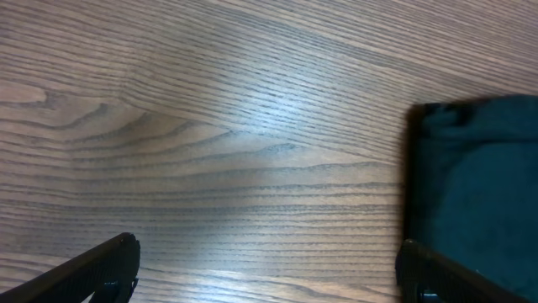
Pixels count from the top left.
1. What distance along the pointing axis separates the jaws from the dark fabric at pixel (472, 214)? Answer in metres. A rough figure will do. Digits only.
0.13
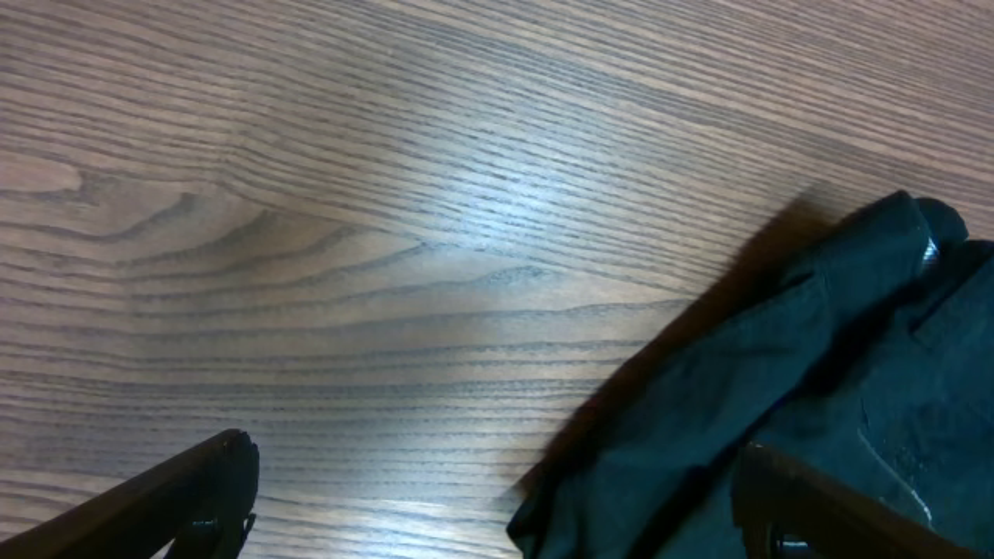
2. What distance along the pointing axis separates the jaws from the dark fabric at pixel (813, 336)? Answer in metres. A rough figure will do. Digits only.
0.13
